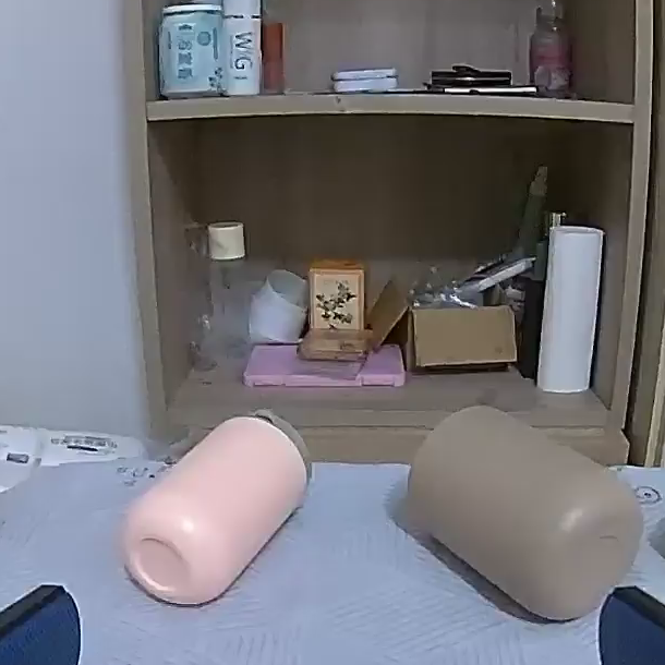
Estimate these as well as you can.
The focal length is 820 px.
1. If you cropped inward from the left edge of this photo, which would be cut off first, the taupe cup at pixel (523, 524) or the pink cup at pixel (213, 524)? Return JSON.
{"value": "the pink cup"}
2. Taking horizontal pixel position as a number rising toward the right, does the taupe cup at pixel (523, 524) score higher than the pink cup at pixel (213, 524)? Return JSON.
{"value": "yes"}
